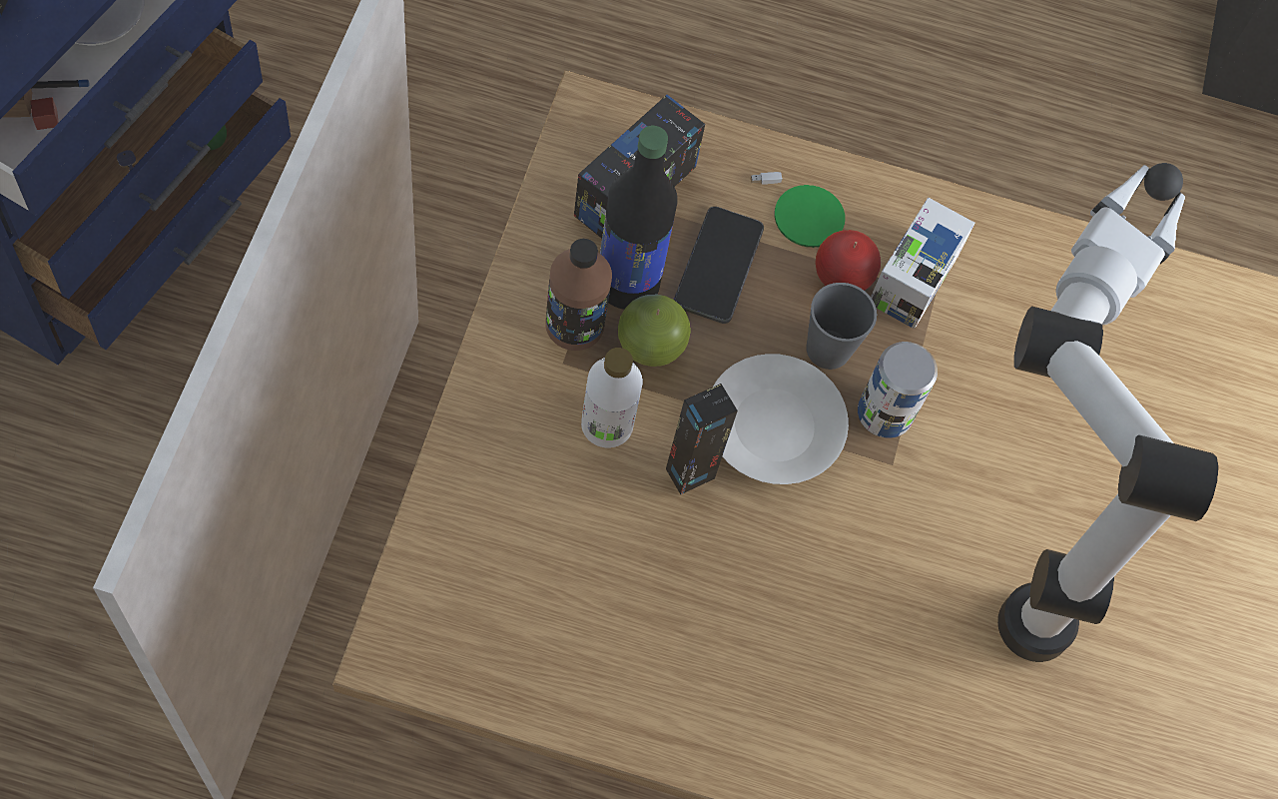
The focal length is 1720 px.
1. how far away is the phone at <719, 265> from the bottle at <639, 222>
About 0.22 m.
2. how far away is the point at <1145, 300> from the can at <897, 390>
About 0.42 m.
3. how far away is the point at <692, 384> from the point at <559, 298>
About 0.20 m.
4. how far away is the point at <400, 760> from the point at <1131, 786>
About 1.17 m.
